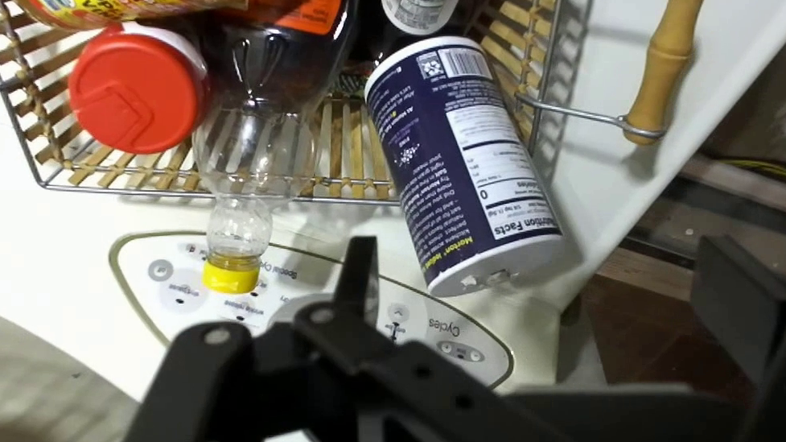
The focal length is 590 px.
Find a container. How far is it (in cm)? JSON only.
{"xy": [485, 234], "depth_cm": 30.6}
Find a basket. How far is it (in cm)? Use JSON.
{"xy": [31, 51], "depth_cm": 35.9}
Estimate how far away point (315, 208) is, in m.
0.527
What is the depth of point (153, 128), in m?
0.325
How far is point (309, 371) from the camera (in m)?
0.111
